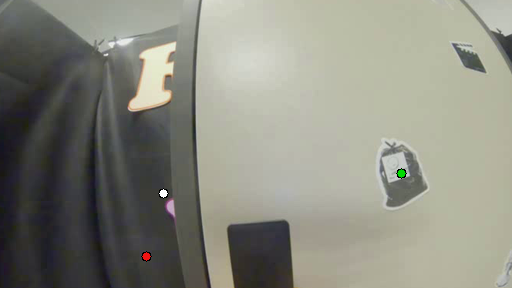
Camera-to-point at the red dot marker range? 0.575 meters
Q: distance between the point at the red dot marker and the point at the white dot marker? 0.208 meters
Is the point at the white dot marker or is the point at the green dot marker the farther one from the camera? the point at the white dot marker
